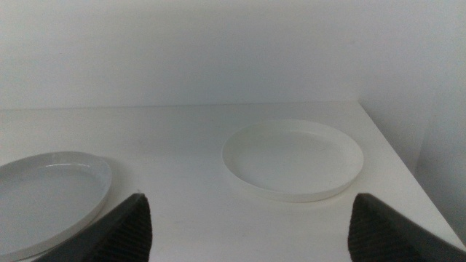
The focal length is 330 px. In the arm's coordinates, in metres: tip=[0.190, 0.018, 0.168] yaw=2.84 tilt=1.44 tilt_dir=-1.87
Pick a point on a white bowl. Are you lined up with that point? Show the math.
White bowl: at (293, 159)
Where the gripper would land if lowered straight down: below the picture
Gap right in the picture ≈ 0.073 m
Gap up in the picture ≈ 0.302 m
Picture right, in the arm's axes = (cos(yaw), sin(yaw)) = (cos(2.84), sin(2.84)) = (-0.955, 0.297)
Picture up, in the arm's axes = (-sin(yaw), cos(yaw)) = (-0.297, -0.955)
Move = gap right × picture right + gap up × picture up = 0.073 × (-0.955, 0.297) + 0.302 × (-0.297, -0.955) = (-0.159, -0.267) m
Goal = tip + move = (0.190, 0.018) + (-0.159, -0.267) = (0.031, -0.249) m
Length of the move = √((-0.159)² + (-0.267)²) = 0.311 m
Lined up (within 0.02 m)? 0.311 ≥ 0.02, so no
